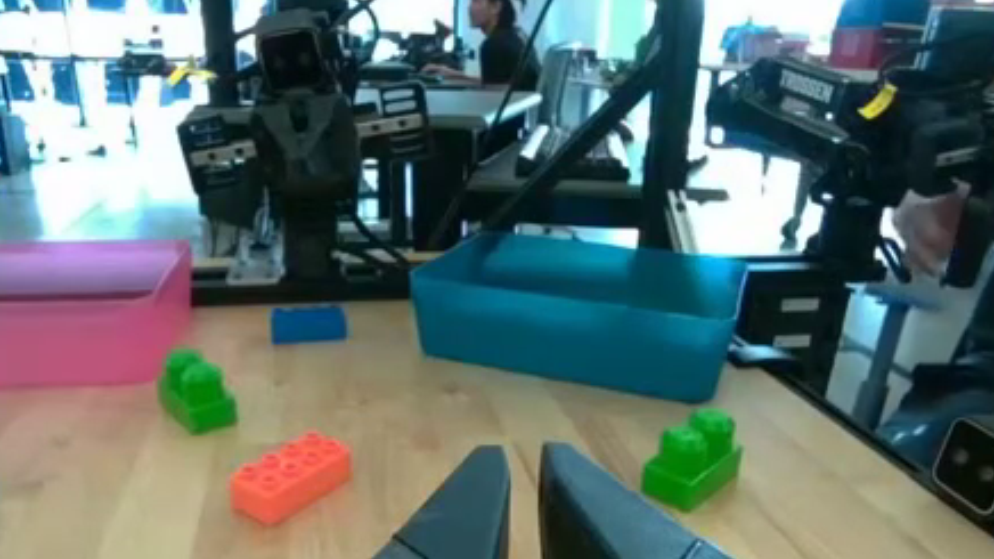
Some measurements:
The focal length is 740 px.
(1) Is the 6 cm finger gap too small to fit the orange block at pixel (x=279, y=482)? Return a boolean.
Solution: False
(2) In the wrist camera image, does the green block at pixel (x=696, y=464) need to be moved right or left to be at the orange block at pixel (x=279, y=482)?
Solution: Left
